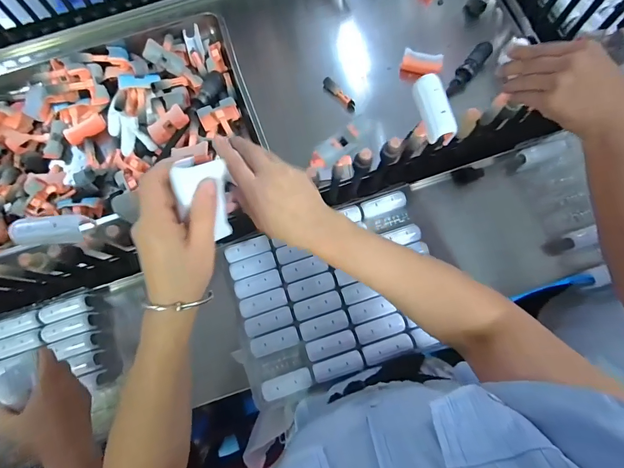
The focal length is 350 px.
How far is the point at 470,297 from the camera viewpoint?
33.6 centimetres

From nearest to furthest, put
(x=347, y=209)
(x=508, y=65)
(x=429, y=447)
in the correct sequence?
(x=429, y=447) → (x=508, y=65) → (x=347, y=209)

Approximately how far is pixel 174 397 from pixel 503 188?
61.8cm

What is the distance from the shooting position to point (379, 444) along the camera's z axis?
0.27 meters

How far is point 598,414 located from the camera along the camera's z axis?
8.48 inches

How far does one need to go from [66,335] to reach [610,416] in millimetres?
660

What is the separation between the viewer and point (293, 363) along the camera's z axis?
0.54 m

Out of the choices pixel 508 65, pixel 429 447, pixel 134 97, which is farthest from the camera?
pixel 134 97

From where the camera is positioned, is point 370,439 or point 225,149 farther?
point 225,149

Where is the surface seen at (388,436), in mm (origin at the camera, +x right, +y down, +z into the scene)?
(59, 159, 277)

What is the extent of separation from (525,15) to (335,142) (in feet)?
2.16

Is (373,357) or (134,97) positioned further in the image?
(134,97)

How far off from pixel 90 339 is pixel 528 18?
1.04 meters

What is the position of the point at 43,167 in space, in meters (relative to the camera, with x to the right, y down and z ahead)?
(-0.523, -0.129, 0.662)

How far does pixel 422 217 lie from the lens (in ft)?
2.16

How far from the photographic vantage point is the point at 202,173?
0.28 meters

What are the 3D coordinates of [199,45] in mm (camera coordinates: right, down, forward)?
(-237, -396, 728)

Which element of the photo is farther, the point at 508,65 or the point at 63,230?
the point at 508,65

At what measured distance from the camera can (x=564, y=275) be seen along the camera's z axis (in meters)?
0.59

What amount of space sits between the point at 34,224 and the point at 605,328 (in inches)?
30.94

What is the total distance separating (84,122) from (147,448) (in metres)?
0.63

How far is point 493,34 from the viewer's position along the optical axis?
2.634 feet

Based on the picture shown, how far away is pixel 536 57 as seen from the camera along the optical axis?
0.38 metres
